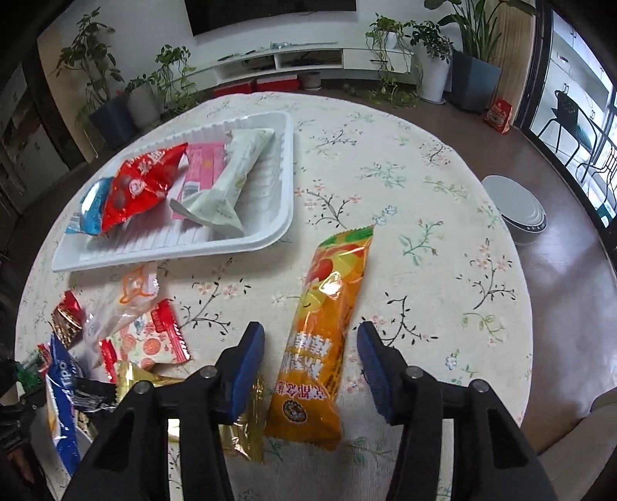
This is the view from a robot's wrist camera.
### Does the camera see the spot at pixel column 390, row 139 from a shorter distance than the spot at pixel column 317, row 275? Return a boolean.
false

### For this image, determine the depth of the gold packet at column 247, row 432. Answer in a sentence.
I'd estimate 9.2 centimetres.

### camera to the long orange snack packet at column 328, row 308 distance pls
Answer in a sentence.
The camera is 11.0 centimetres from the long orange snack packet at column 328, row 308.

